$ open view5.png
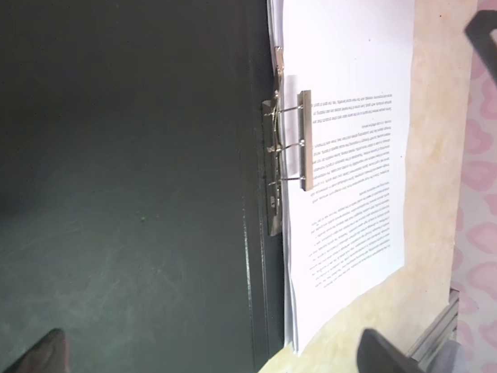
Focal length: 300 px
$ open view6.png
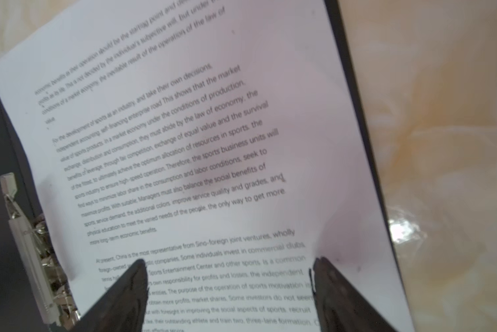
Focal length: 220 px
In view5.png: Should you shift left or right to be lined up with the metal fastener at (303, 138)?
Right
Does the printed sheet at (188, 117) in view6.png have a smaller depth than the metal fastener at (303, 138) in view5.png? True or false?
True
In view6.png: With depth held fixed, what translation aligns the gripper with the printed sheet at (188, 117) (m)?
Left: 0.02 m and up: 0.05 m
